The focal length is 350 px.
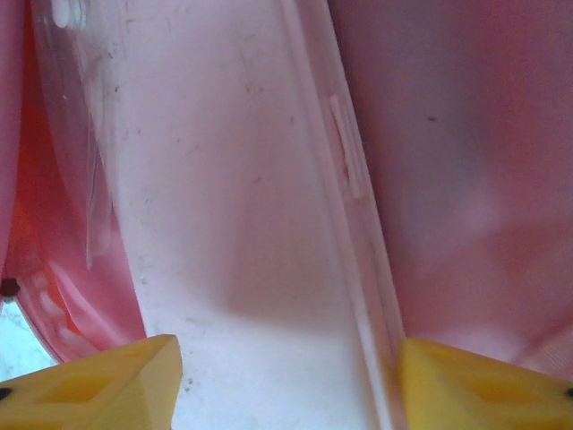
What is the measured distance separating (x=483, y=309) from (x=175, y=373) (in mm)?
84

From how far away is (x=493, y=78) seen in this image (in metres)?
0.083

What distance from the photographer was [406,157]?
0.096 meters

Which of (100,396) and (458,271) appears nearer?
(100,396)

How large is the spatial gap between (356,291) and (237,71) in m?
0.073

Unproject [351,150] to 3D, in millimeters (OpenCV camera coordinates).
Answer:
(18, -18, 100)

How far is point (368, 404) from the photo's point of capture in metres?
0.095

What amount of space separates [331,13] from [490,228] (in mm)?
72

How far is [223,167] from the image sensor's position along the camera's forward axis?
111 mm

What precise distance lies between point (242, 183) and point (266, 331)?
1.84 inches

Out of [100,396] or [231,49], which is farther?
[231,49]

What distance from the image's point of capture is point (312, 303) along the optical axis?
101mm

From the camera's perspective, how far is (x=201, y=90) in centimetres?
11.1

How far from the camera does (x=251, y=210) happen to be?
107 mm

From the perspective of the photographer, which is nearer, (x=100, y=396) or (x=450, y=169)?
(x=100, y=396)

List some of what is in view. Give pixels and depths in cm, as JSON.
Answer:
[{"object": "flat pale-pink pencil case", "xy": [243, 225], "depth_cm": 10.9}]

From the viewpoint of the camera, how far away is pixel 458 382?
2.60 inches

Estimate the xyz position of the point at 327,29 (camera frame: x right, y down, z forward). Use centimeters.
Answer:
(1.1, -5.2, 9.8)
